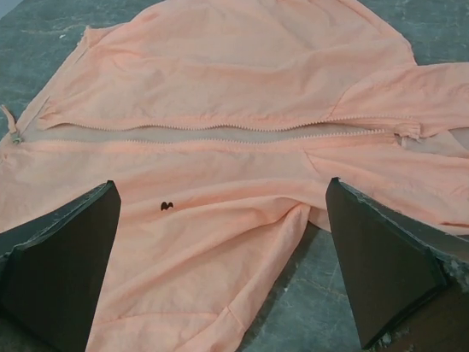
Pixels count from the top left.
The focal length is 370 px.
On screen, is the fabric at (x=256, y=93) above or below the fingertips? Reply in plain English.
The fabric at (x=256, y=93) appears above the fingertips in the photo.
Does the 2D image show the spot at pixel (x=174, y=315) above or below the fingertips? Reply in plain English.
The spot at pixel (x=174, y=315) appears below the fingertips in the 2D image.
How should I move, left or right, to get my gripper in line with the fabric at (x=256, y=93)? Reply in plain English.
Hmm, right.
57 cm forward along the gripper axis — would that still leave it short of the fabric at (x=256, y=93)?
No.
